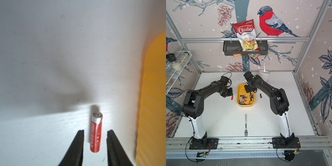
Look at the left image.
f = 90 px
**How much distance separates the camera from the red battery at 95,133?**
11.3 cm

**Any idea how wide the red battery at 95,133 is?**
1.3 cm

